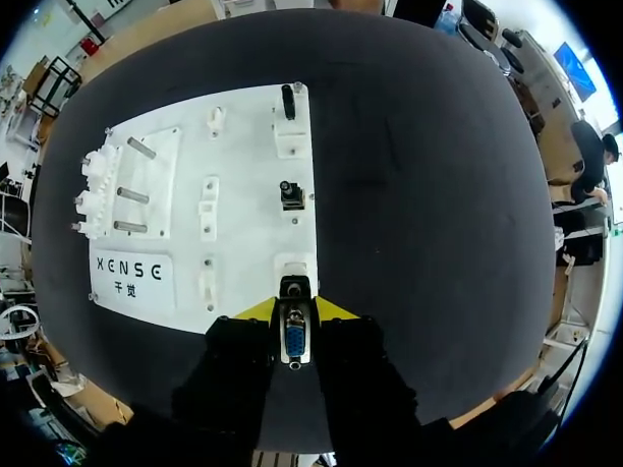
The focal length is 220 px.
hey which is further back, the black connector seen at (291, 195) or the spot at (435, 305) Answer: the spot at (435, 305)
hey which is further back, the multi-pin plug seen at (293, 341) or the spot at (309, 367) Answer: the spot at (309, 367)
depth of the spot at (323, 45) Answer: about 206 millimeters
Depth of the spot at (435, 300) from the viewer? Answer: about 186 millimeters
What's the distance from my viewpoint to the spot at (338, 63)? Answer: about 203 millimeters
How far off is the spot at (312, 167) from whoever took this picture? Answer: about 183 millimeters
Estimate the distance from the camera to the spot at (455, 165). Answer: about 197 millimeters
